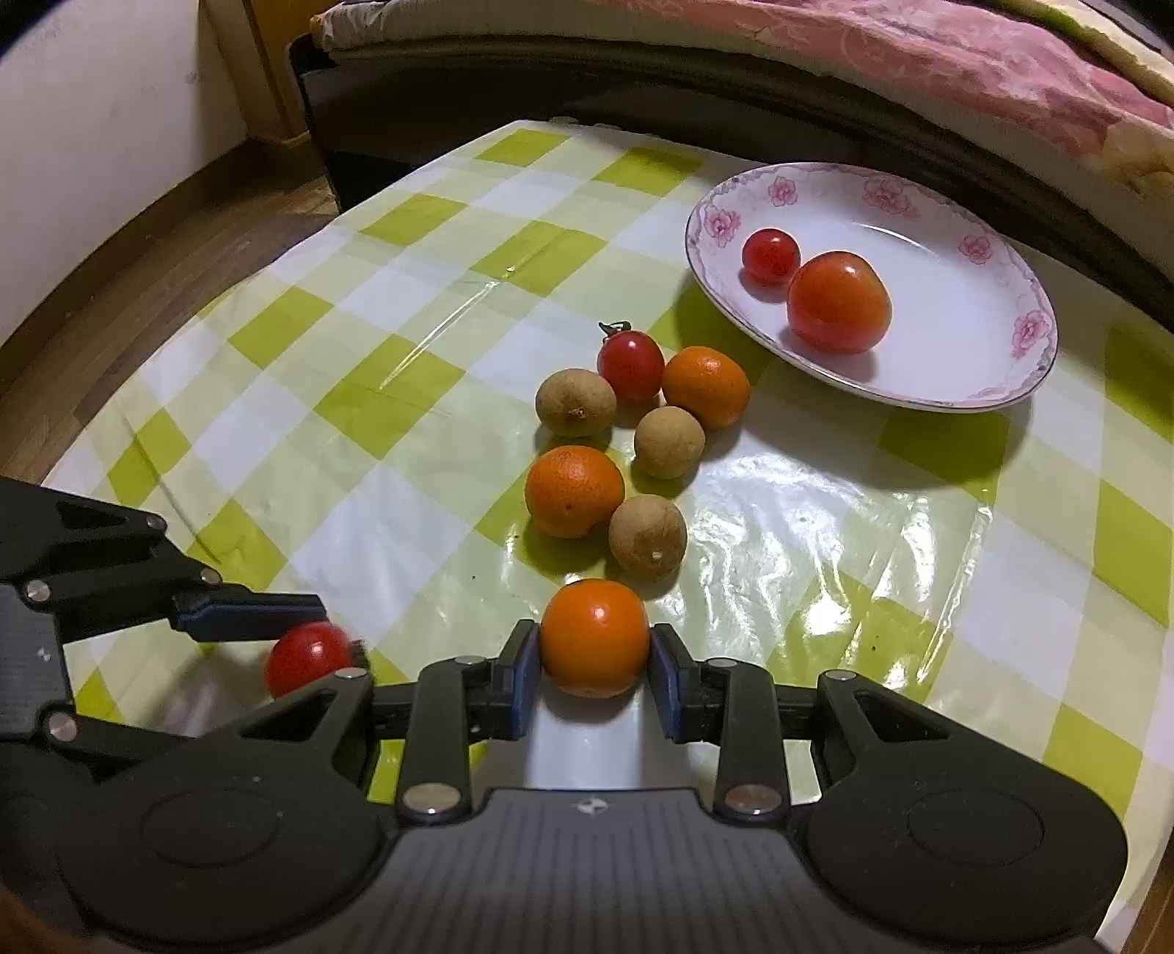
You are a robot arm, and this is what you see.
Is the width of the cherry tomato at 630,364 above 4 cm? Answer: No
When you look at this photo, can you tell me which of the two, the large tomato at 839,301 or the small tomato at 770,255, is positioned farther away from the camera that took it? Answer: The small tomato
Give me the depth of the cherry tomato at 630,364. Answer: About 19.4 cm
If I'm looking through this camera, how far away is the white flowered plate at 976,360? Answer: About 18.9 cm
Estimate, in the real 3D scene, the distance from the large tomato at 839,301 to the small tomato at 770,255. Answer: About 5.1 cm
